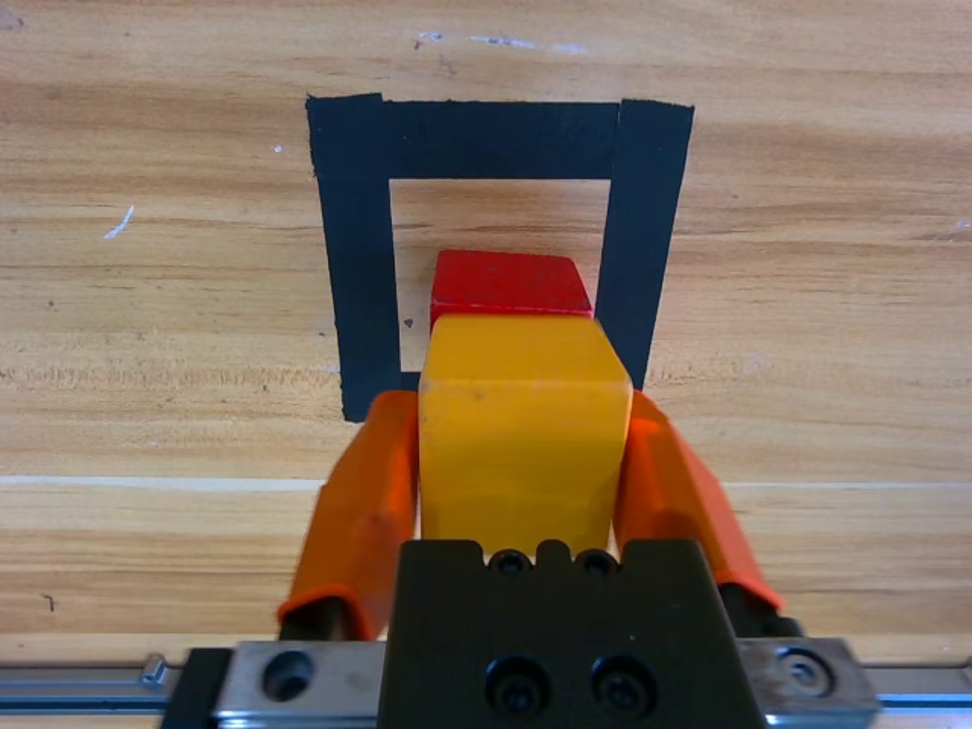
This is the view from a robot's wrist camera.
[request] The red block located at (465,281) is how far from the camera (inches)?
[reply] 5.9 in
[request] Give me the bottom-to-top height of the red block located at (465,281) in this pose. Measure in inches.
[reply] 1.8 in
